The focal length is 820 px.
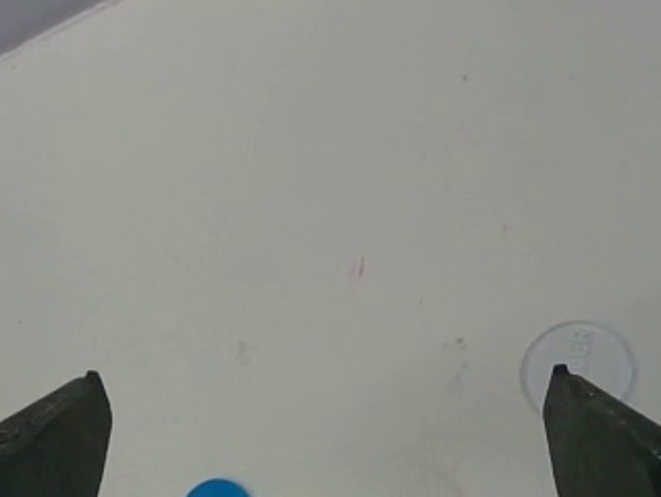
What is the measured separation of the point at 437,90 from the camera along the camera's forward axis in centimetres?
48.6

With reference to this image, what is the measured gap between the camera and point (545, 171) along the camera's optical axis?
1.401 ft

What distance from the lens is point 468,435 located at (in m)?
0.39

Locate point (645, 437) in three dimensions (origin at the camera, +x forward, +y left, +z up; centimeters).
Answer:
(10.5, -4.2, -2.5)

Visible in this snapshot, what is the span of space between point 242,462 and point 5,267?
0.28m

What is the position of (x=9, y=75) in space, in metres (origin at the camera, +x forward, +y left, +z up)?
(0.732, 0.282, 0.151)

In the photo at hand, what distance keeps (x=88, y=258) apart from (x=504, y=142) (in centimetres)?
30.0

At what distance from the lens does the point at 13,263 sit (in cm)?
61.7

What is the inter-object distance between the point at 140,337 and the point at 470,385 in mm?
226

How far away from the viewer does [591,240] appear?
1.305 ft

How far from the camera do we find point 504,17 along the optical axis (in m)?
0.49

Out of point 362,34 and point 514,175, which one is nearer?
point 514,175

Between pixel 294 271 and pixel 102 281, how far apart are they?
154 millimetres

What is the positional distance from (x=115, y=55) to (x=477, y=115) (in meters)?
0.33

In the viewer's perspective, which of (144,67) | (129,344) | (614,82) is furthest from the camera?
(144,67)

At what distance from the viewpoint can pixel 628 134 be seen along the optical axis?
412mm

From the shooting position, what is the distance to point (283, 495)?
0.42 m

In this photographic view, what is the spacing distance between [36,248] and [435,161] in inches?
12.45

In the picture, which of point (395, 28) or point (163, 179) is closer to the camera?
point (395, 28)

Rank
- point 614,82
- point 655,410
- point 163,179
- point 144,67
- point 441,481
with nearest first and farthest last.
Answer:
point 655,410, point 441,481, point 614,82, point 163,179, point 144,67

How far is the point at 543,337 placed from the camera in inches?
15.27

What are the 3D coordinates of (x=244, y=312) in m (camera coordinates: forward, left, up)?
(0.486, 0.051, -0.038)

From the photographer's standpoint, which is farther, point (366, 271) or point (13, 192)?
point (13, 192)
